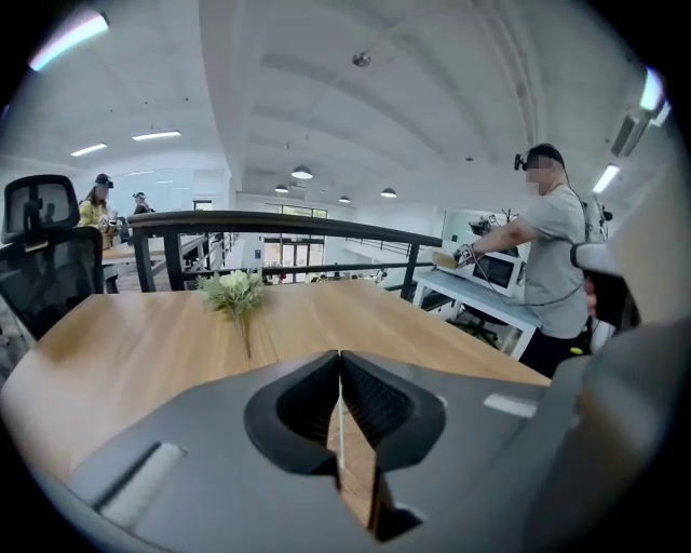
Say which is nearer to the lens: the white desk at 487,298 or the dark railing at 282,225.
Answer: It's the dark railing.
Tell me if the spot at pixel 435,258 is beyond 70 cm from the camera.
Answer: Yep.
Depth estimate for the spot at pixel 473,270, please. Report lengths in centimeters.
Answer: Estimated at 104.7 cm.
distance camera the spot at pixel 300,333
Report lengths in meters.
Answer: The camera is 0.365 m from the spot at pixel 300,333.
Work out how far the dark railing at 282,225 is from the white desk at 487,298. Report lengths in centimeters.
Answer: I get 120.4 cm.
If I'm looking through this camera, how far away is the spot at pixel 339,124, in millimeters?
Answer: It's 3486 mm away.
